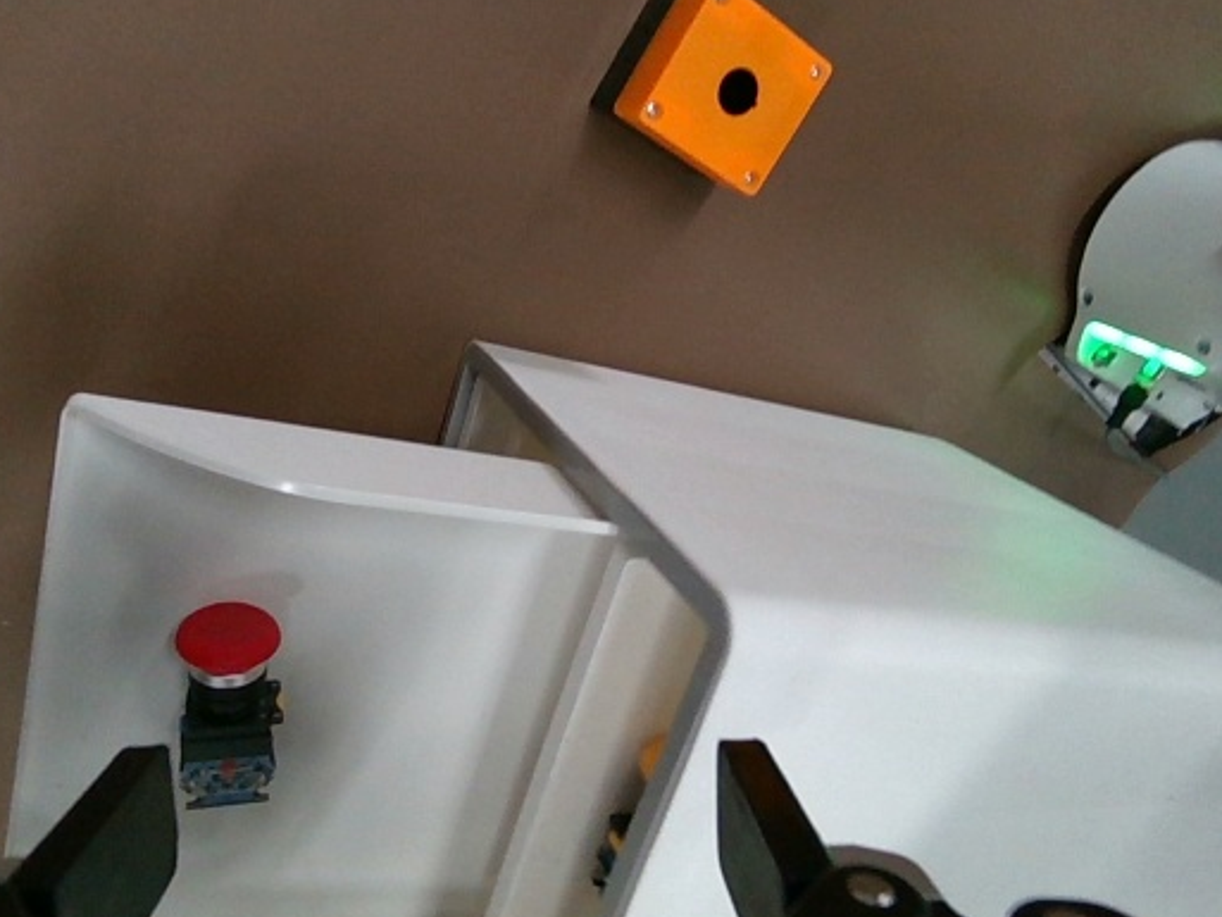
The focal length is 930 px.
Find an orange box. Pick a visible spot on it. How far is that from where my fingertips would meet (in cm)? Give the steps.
Where the fingertips would meet: pixel (447, 758), depth ≈ 16.4 cm
Orange box: pixel (711, 75), depth ≈ 43.4 cm
Ahead = object depth − fingertip depth = 43.4 − 16.4 = 27.0 cm
Right of the fingertips ≈ 10.7 cm
Down from the fingertips ≈ -22.4 cm
Total distance = √(ahead² + right² + down²) = √(27.0² + 10.7² + (-22.4)²) = 36.7 cm
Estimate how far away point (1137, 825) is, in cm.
37.1
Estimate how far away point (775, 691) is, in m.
0.28
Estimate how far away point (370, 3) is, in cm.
43.2
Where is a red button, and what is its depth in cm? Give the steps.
Pixel: (225, 639)
Opposite edges: (175, 640), (279, 640)
Size in the image = 279 − 175 = 104 px
Actual size ≈ 4.0 cm
Distance = focal length × actual size ÷ size in the image = 930 × 4.0 ÷ 104 = 35.8 cm
